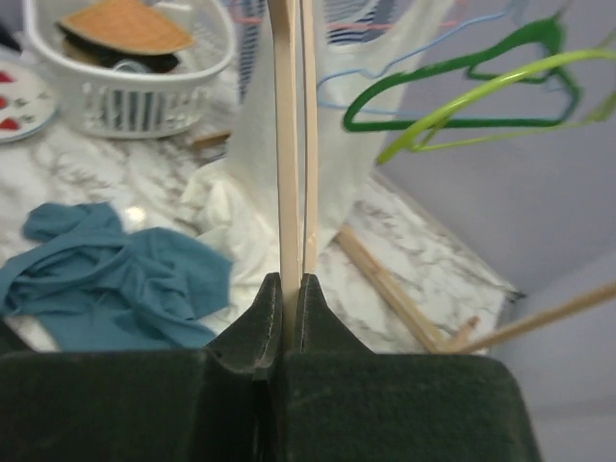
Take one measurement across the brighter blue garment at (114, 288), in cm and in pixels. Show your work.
True span ≈ 23.4 cm
Edges: (25, 253), (198, 322)
Span in pixels = √((198 − 25)² + (322 − 253)²) = 186 px
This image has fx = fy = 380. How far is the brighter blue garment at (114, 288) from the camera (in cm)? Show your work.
Depth = focal length × true span ÷ span in pixels = 380 × 23.4 ÷ 186 = 47.8 cm
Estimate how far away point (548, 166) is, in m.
0.717
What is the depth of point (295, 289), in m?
0.125
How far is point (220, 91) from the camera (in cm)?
85.8
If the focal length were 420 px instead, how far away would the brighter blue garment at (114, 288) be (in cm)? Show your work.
Depth = focal length × true span ÷ span in pixels = 420 × 23.4 ÷ 186 = 52.8 cm
